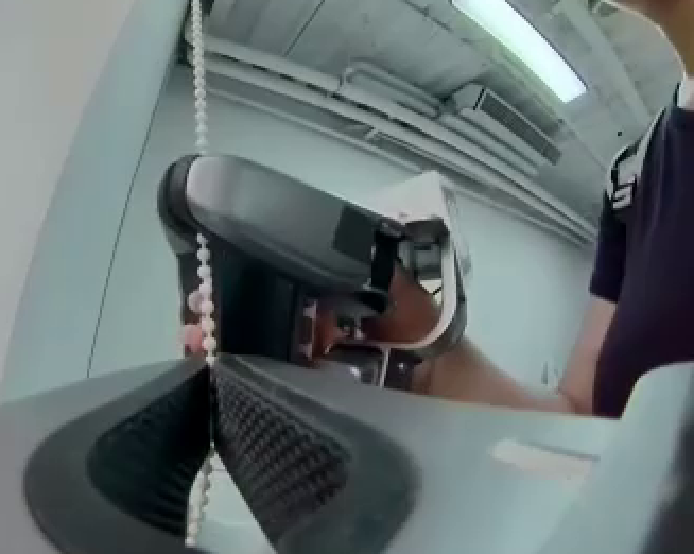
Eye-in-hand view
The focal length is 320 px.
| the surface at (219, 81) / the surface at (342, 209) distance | 2.09m. |
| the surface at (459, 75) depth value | 2.10m. |
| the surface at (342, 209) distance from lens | 0.12m. |
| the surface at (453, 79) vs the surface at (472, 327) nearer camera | The surface at (453, 79). |
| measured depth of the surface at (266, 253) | 0.10m. |
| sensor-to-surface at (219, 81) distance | 1.67m. |
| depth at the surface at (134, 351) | 1.41m. |
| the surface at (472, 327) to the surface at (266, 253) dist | 3.22m. |
